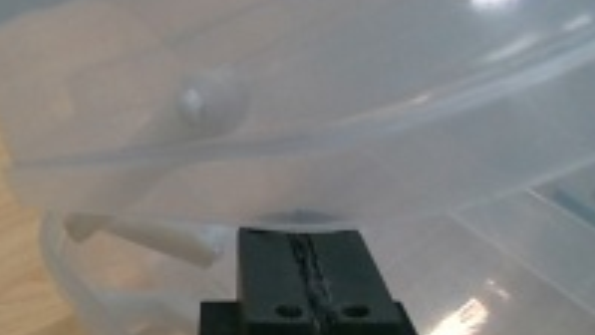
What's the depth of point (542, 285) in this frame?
33.1 centimetres
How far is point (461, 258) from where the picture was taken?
34.0 centimetres
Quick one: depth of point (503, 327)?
31.1 centimetres
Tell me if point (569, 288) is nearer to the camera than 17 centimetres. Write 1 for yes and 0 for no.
0
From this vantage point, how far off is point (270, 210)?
12.9 centimetres
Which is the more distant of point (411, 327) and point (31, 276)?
point (31, 276)
